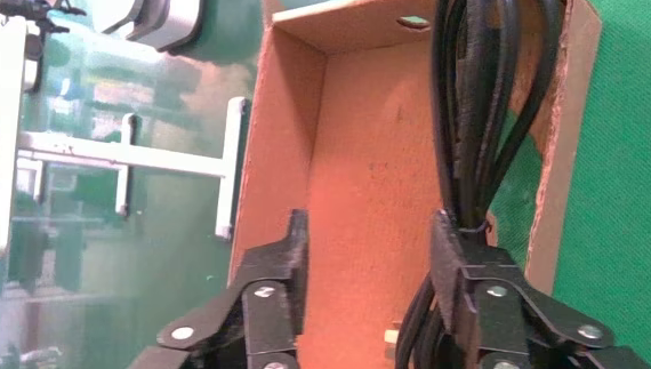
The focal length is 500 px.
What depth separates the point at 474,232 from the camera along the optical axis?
146 millimetres

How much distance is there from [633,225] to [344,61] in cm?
19.6

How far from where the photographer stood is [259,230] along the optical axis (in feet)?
1.05

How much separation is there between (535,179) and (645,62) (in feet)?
0.22

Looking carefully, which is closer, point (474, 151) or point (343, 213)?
point (474, 151)

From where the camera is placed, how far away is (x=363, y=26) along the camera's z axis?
28.2 centimetres

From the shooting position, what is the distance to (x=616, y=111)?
0.22 meters

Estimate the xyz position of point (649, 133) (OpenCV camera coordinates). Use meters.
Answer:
(0.136, -0.021, 0.205)

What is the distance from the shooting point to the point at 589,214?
218 millimetres

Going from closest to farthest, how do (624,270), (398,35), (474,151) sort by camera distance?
1. (474,151)
2. (624,270)
3. (398,35)

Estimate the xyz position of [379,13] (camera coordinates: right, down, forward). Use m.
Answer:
(0.028, -0.088, 0.262)

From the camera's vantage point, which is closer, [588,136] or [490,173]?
[490,173]

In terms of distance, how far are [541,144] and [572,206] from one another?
0.104ft

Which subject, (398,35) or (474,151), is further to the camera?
(398,35)

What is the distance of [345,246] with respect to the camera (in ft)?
1.04

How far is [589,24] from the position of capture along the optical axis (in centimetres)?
20.8

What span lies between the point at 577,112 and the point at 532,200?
0.146 ft

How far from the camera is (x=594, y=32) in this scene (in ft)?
0.71

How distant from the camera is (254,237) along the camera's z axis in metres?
0.32

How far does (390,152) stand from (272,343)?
21.3 centimetres

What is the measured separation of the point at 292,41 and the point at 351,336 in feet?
0.61

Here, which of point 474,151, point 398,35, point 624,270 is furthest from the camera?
point 398,35

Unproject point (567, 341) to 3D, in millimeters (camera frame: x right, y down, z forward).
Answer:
(50, 33, 100)
